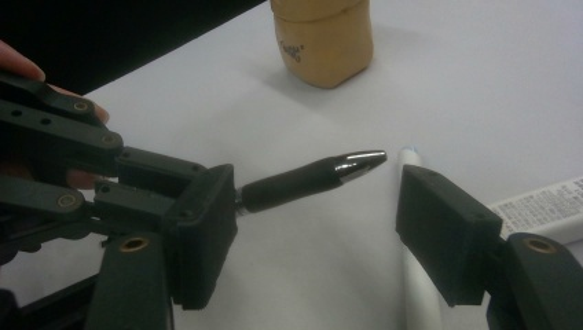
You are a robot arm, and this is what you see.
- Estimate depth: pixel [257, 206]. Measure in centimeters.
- 11.4 centimeters
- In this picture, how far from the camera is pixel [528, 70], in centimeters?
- 20.5 centimeters
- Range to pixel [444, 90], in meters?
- 0.214 meters
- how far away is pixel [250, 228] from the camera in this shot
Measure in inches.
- 6.9 inches
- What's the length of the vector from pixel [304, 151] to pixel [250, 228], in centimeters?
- 6.6 centimeters
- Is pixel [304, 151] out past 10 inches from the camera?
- No
